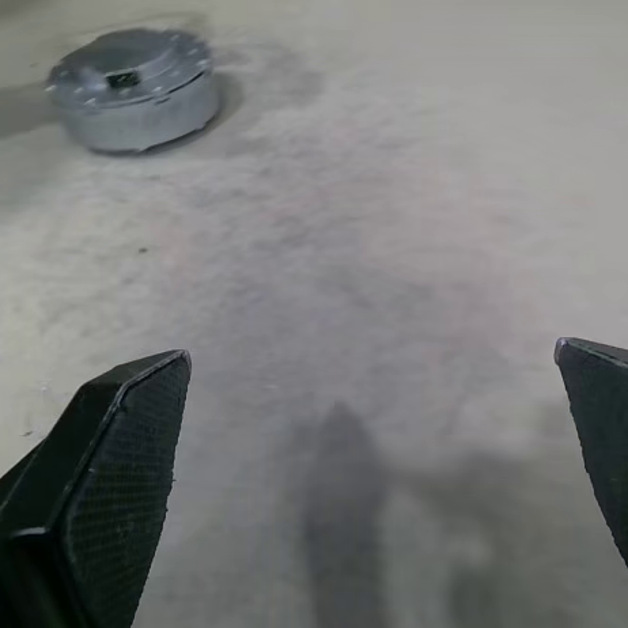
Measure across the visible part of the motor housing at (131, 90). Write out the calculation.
True size ≈ 8.7 cm
Endpoints: (57, 115), (213, 63)
Size in pixels = √((213 - 57)² + (115 - 63)²) = 164 px
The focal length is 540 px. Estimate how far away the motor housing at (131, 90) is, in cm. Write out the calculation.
Depth = focal length × true size / size in pixels = 540 × 8.7 / 164 = 28.6 cm
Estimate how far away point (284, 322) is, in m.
0.201
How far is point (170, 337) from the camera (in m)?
0.202
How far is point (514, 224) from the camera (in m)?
0.220
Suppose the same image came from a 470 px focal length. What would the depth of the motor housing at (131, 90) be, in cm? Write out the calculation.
Depth = focal length × true size / size in pixels = 470 × 8.7 / 164 = 24.9 cm
